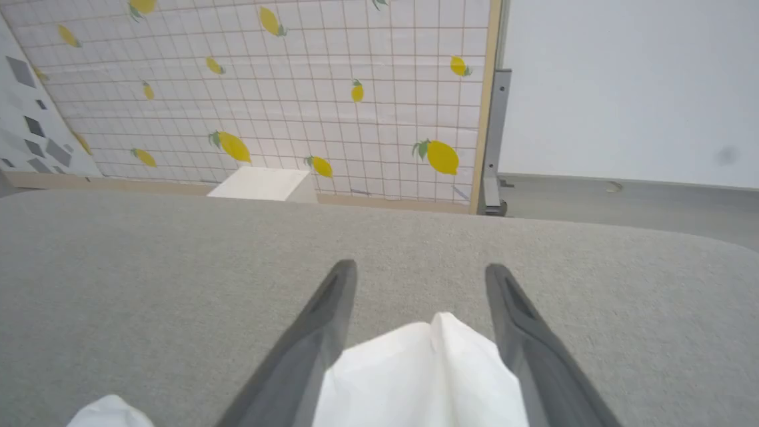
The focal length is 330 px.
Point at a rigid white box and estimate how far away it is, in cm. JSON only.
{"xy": [261, 183], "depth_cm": 89.3}
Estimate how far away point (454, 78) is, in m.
0.716
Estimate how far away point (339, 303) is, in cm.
9.1
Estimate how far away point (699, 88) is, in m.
0.795
